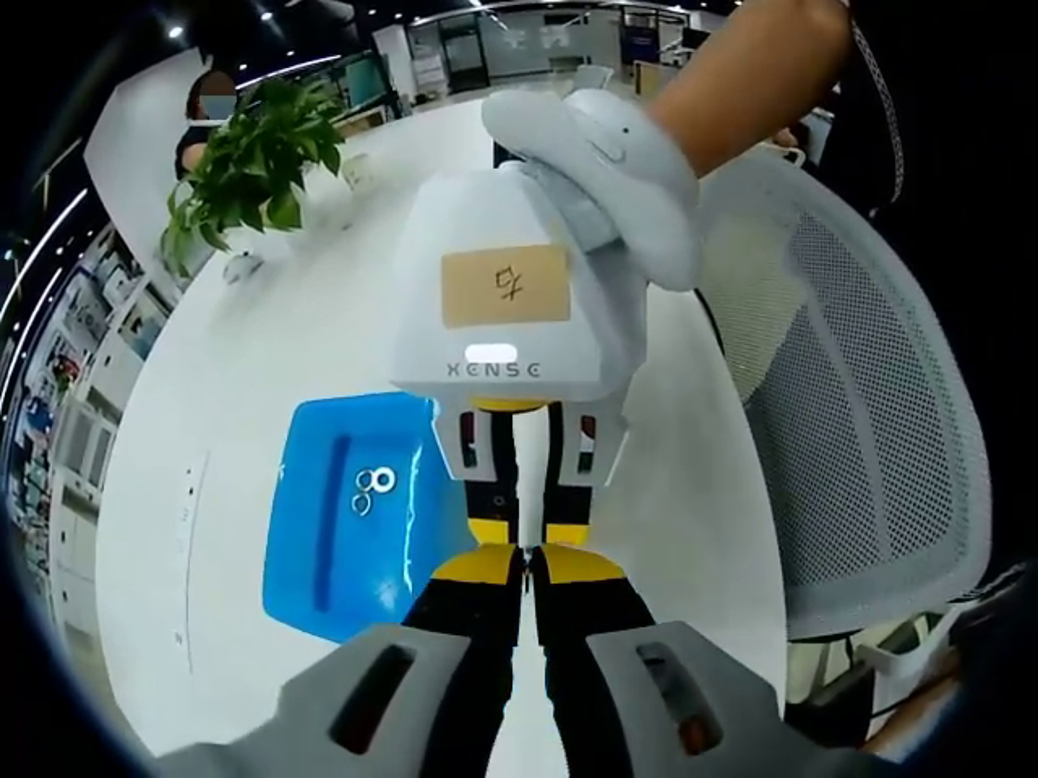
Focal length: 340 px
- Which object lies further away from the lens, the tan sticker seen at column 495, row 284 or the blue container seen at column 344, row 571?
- The blue container.
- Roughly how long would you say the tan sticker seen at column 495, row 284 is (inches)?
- ~1.0 in.
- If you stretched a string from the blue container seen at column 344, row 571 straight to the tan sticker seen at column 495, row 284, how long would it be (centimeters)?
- ~24.7 cm.
